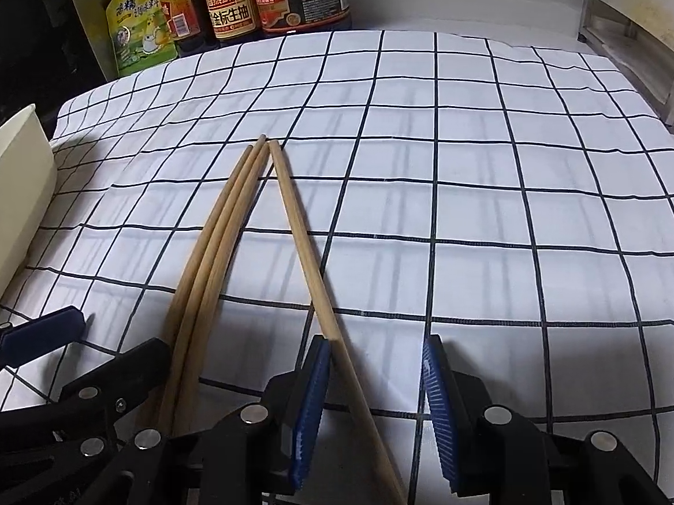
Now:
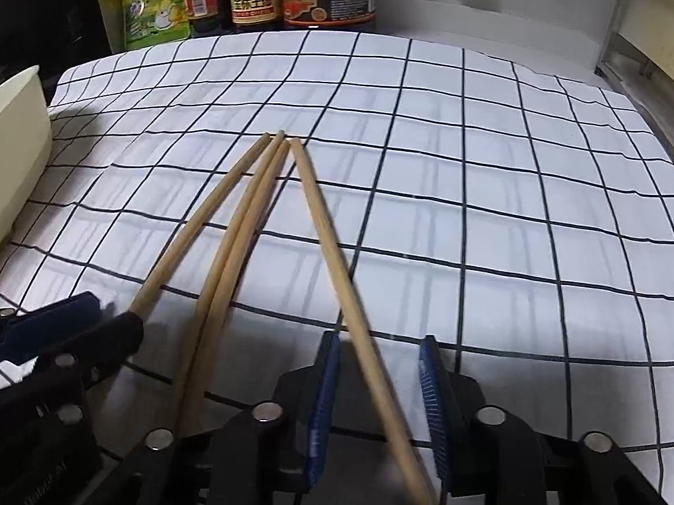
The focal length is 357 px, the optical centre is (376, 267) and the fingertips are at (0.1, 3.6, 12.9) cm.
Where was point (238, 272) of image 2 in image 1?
[225, 267]
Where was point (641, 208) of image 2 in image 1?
[625, 165]
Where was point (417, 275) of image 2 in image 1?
[388, 253]
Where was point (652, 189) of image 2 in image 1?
[636, 145]
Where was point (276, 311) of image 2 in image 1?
[257, 299]
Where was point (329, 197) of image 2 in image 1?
[305, 190]
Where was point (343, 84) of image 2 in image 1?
[320, 83]
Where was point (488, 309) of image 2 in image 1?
[460, 279]
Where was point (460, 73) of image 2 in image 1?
[433, 56]
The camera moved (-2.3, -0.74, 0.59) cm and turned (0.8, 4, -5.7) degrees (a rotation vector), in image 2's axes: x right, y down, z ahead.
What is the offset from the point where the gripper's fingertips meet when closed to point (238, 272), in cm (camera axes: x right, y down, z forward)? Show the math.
Same point in image 1: (225, 267)
Lens distortion: too large to triangulate
Estimated depth: about 14.7 cm
Right of the camera: about -6.0 cm
Down from the camera: about 0.2 cm
Offset = (right, down, depth) - fingertips = (-6.0, 0.2, 14.7) - (0.1, 3.6, 12.9) = (-6.1, -3.4, 1.8) cm
Between the fingers? no
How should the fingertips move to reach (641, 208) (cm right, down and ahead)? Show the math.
Same point in image 1: (625, 165)
Lens distortion: too large to triangulate
Estimated depth: about 17.8 cm
Right of the camera: about 16.8 cm
Down from the camera: about -3.8 cm
Offset = (right, down, depth) - fingertips = (16.8, -3.8, 17.8) - (0.1, 3.6, 12.9) = (16.7, -7.4, 4.9) cm
Between the fingers? no
